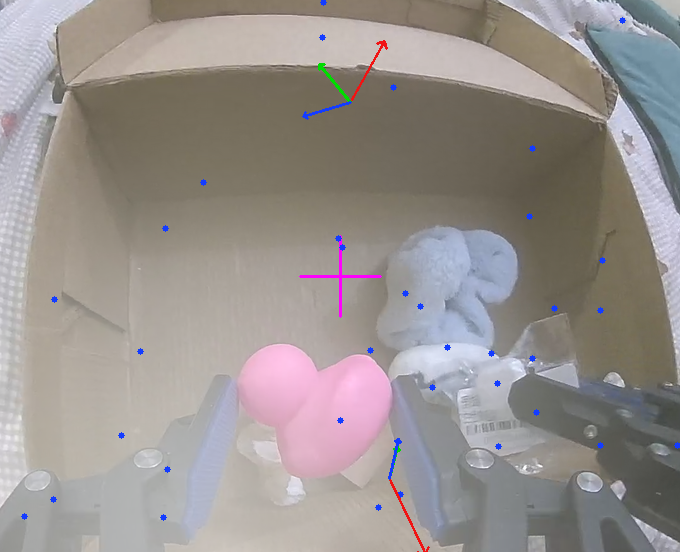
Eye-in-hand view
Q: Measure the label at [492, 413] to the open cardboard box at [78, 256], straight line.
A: My estimate is 183 millimeters.
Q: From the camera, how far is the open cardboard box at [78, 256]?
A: Maybe 131 millimeters.
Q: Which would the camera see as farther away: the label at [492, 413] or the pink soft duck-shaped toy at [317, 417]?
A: My answer is the label.
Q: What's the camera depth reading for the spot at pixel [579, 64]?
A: Approximately 193 millimeters.
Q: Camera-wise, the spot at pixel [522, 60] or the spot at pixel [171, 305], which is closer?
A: The spot at pixel [171, 305] is the nearer one.
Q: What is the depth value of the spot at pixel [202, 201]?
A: I'd say 219 millimeters.
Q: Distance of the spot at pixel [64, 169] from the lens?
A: Around 116 millimeters.
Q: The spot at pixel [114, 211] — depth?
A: 175 millimeters from the camera.
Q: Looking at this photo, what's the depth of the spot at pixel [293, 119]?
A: The camera is 166 millimeters from the spot at pixel [293, 119].
